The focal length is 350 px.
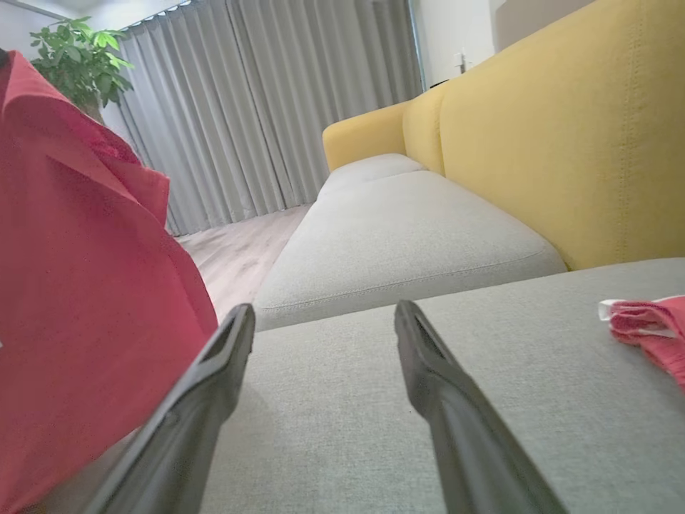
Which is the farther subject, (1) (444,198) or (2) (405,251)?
(1) (444,198)

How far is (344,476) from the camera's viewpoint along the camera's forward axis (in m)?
0.21

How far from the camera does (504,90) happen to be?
0.79m

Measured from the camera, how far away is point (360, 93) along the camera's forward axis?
11.266 feet

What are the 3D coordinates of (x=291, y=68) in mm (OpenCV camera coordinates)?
(-481, -1754, 3383)

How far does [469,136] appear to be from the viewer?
1093 millimetres

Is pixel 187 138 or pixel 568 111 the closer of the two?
pixel 568 111

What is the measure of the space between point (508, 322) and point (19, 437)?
0.39m

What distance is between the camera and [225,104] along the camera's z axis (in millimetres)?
3503

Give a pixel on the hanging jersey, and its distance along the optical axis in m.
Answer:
(62,300), 0.210 m

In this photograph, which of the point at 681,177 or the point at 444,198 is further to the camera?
the point at 444,198

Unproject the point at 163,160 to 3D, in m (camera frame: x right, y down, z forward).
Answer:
(-1.907, -1.029, 3.689)

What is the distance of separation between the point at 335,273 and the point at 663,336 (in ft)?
1.54

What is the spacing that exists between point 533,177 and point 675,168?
245mm

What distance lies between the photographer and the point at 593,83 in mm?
496

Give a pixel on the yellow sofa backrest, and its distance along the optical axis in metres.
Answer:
(611,143), 0.485 metres

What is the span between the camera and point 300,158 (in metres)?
3.63

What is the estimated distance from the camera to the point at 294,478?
0.21m

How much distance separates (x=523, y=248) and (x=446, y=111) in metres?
0.91
